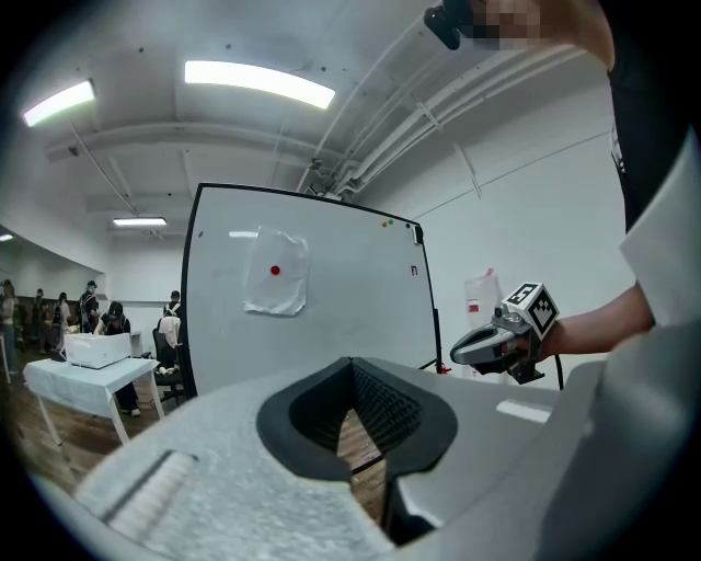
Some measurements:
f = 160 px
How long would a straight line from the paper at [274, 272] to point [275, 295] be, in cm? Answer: 8.2 centimeters
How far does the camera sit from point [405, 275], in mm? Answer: 880 millimeters
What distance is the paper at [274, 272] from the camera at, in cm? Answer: 55.1 centimeters
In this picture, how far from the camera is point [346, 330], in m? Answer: 0.647 meters
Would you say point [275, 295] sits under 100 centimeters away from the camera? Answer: yes
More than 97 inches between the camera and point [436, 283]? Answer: no
